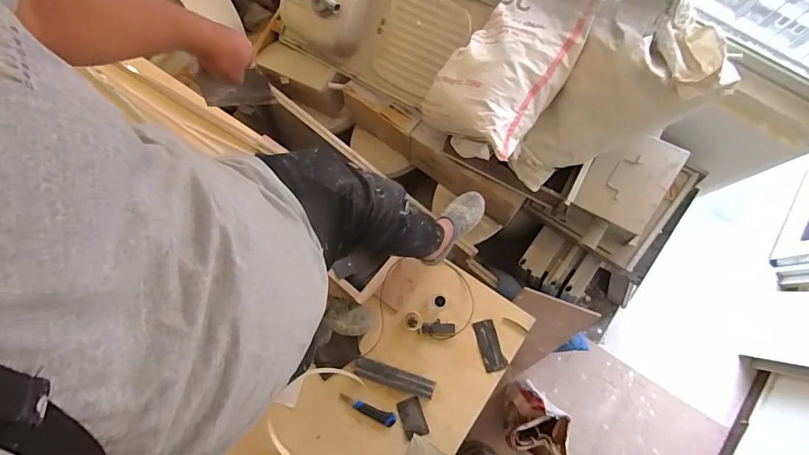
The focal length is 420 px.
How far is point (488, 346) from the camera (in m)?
1.26
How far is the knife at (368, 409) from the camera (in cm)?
123.9
